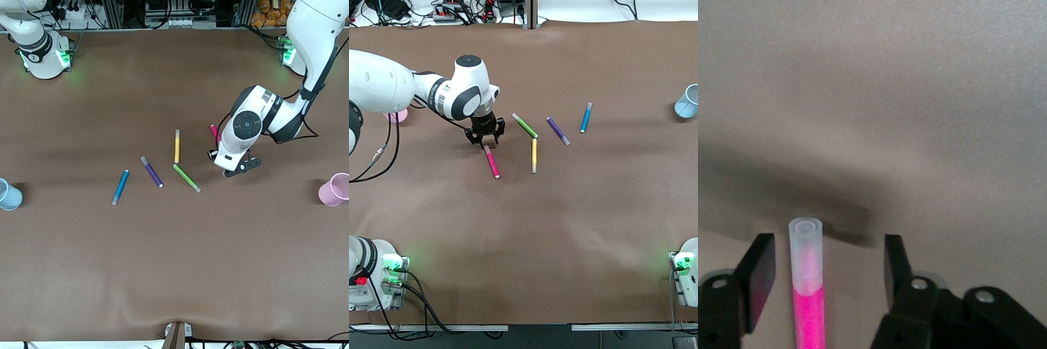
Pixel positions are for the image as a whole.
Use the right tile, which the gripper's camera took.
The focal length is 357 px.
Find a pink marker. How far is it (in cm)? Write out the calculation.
Location: (809, 295)
Opposite edges: (791, 284), (823, 283)
Size in the image = √((823 − 791)² + (284 − 283)²) = 32 px
Actual size ≈ 1.5 cm
Distance = focal length × actual size ÷ size in the image = 357 × 1.5 ÷ 32 = 16.7 cm
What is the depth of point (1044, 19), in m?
0.13
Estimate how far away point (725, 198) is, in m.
0.17
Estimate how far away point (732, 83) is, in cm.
14.5
